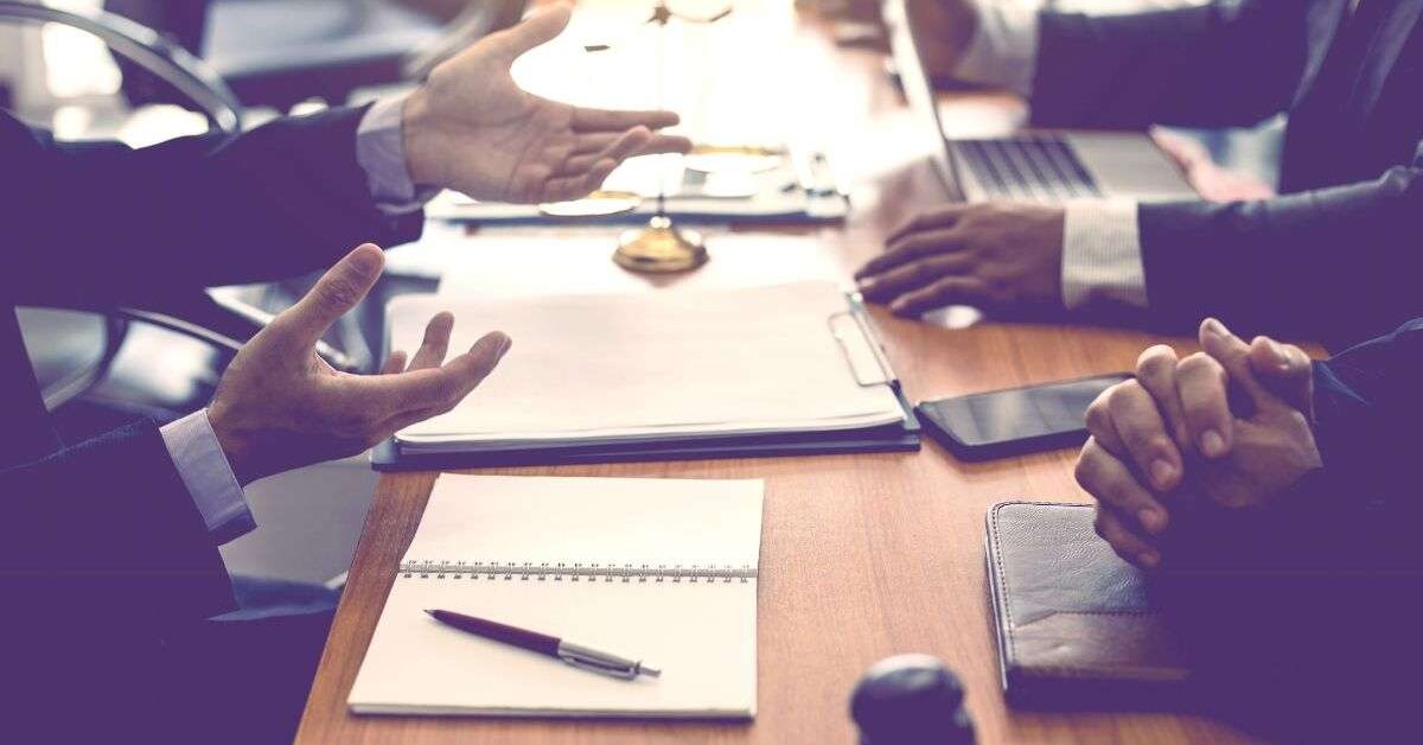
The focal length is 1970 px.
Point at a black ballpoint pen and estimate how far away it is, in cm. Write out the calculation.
Position in the image: (548, 647)
Endpoints: (428, 612), (656, 675)
Apparent size = √((656 − 428)² + (675 − 612)²) = 237 px
Physical size ≈ 12.3 cm
Depth = focal length × physical size / apparent size = 1970 × 12.3 / 237 = 102.2 cm
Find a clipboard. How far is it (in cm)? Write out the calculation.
Position in the image: (703, 446)
Endpoints: (375, 467), (904, 395)
Apparent size = √((904 − 375)² + (467 − 395)²) = 534 px
Physical size ≈ 33.1 cm
Depth = focal length × physical size / apparent size = 1970 × 33.1 / 534 = 122.1 cm
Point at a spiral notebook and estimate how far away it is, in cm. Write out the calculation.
Position in the image: (578, 594)
Endpoints: (376, 625), (754, 577)
Apparent size = √((754 − 376)² + (625 − 577)²) = 381 px
Physical size ≈ 20.9 cm
Depth = focal length × physical size / apparent size = 1970 × 20.9 / 381 = 108.1 cm
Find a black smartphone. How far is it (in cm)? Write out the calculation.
Position in the image: (1013, 419)
Endpoints: (931, 433), (1130, 376)
Apparent size = √((1130 − 931)² + (433 − 376)²) = 207 px
Physical size ≈ 13.1 cm
Depth = focal length × physical size / apparent size = 1970 × 13.1 / 207 = 124.7 cm
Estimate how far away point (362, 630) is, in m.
1.05
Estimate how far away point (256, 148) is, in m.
1.46
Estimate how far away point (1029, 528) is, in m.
1.12
